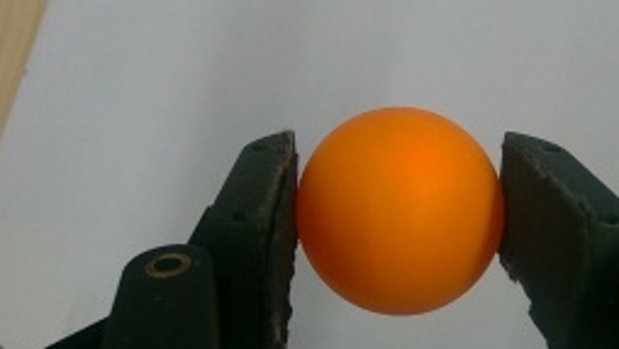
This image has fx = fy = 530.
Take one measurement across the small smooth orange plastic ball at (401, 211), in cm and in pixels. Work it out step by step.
Actual span ≈ 3.4 cm
Opposite edges: (298, 211), (503, 211)
Span in the image = 503 − 298 = 205 px
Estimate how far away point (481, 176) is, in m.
0.085
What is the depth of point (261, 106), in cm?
31.5
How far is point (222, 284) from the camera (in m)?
0.072
